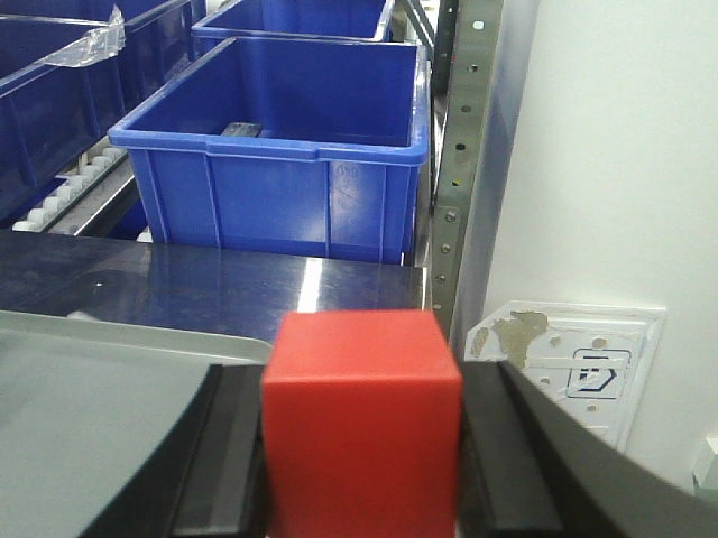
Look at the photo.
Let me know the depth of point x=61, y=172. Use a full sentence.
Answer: The distance from the camera to point x=61, y=172 is 88.4 cm.
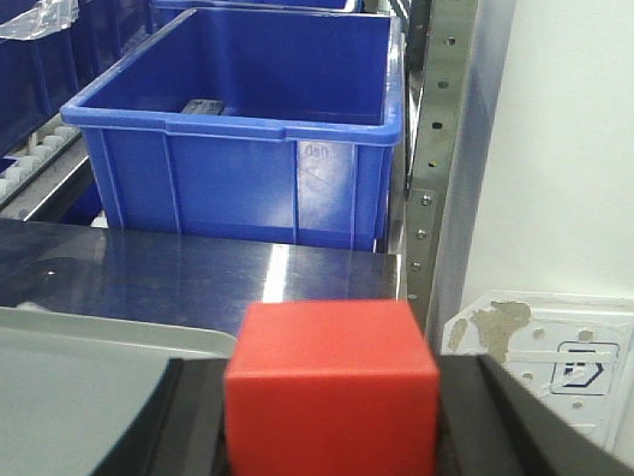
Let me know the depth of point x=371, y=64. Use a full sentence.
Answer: The distance from the camera to point x=371, y=64 is 97.9 cm.
